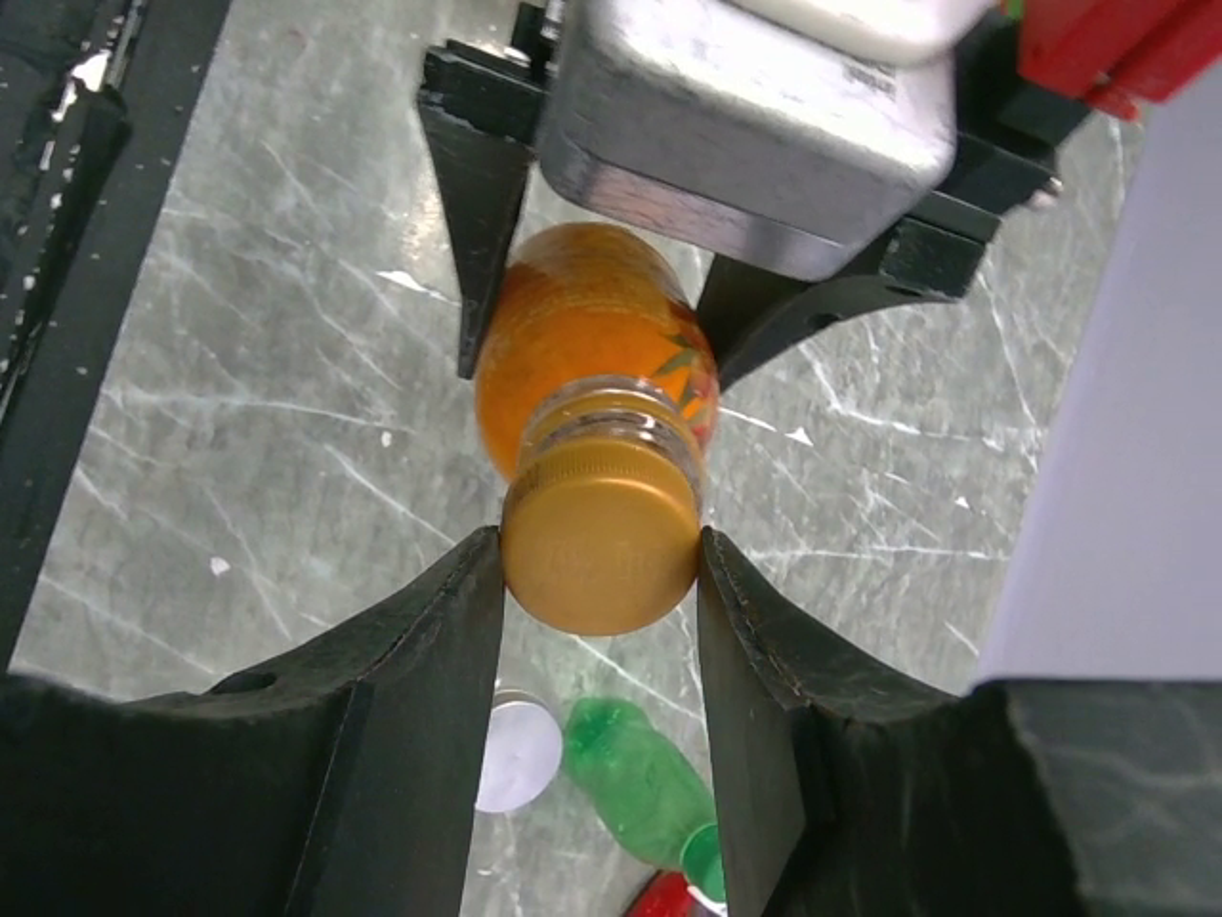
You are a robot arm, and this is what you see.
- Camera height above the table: 0.43 m
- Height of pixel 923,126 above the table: 0.37 m
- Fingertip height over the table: 0.30 m
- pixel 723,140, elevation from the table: 0.36 m
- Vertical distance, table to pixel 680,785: 0.11 m
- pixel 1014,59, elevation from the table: 0.37 m
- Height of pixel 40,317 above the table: 0.00 m
